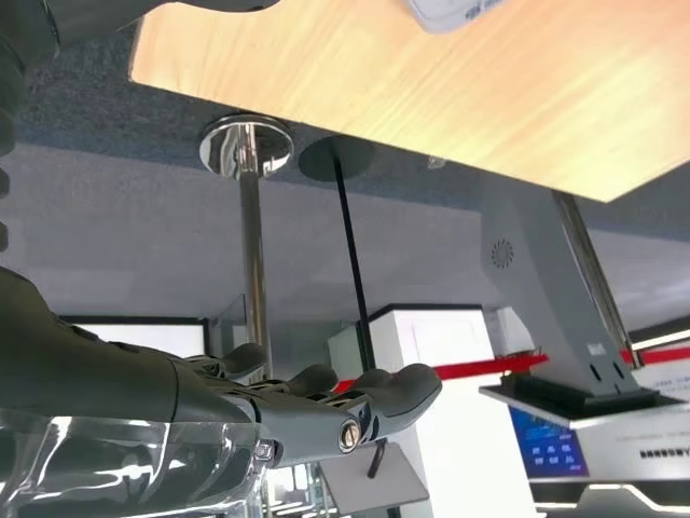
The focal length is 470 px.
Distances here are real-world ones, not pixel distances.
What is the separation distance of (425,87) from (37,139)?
1455mm

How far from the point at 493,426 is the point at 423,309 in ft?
3.40

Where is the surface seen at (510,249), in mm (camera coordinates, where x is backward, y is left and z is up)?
(-1487, -520, 28)

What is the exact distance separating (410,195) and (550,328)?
3.310 feet

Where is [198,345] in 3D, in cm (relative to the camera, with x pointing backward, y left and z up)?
(-324.0, 104.1, -61.9)

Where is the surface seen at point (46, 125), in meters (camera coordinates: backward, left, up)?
(-1.339, 0.893, 0.399)

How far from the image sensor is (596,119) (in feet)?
1.50

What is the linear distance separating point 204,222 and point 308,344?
2.41m

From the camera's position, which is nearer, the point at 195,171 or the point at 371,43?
the point at 371,43

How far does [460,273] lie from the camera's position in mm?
3309

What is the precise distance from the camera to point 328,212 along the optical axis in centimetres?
221.5

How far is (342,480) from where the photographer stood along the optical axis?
1.40 meters

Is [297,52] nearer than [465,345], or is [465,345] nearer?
[297,52]

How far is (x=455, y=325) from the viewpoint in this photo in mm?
3936

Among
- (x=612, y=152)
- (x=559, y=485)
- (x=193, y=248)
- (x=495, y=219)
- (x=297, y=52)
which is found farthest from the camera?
(x=559, y=485)

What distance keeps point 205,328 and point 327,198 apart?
170.2 cm

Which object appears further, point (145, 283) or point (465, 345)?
point (465, 345)

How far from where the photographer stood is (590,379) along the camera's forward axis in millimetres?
1252

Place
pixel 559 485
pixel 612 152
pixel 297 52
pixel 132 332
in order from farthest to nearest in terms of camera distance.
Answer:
pixel 559 485, pixel 132 332, pixel 612 152, pixel 297 52

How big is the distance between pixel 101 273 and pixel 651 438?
7.36 metres

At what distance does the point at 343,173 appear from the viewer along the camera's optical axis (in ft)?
6.12

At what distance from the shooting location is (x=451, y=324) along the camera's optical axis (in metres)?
3.92

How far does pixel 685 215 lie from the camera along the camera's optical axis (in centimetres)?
292.9
